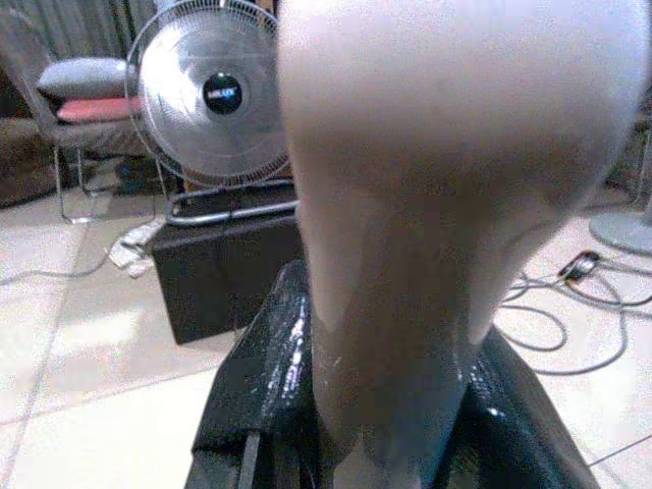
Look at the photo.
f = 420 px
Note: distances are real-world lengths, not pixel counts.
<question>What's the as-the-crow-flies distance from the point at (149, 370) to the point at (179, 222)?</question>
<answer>34.9 cm.</answer>
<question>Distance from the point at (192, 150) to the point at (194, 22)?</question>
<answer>27.5 cm.</answer>
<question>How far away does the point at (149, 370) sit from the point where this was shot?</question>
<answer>95.6 cm.</answer>
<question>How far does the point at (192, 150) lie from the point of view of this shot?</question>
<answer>93.3 cm.</answer>
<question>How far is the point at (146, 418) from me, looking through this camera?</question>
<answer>84.9 cm.</answer>
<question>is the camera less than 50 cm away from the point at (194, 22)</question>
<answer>No.</answer>
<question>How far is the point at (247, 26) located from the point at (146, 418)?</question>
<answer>87.2 cm.</answer>
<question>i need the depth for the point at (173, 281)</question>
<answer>94.2 cm.</answer>
